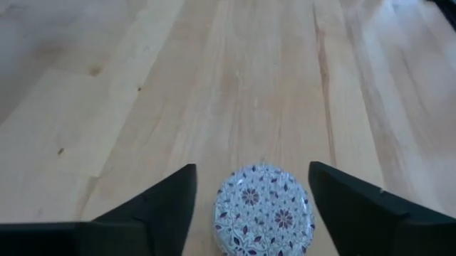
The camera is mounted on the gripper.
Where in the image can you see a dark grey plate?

can't see any dark grey plate

